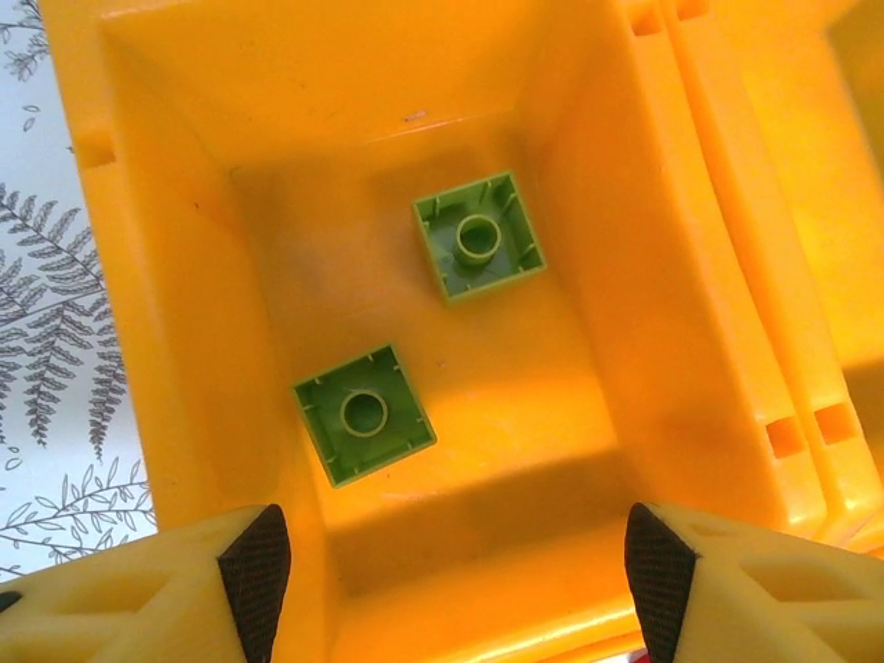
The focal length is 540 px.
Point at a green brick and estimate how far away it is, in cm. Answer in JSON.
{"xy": [366, 420], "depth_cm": 15.3}
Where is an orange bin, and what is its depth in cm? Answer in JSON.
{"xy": [258, 145], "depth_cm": 16.4}
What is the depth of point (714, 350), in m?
0.107
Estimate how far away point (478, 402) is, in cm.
17.4
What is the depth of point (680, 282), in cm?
11.3
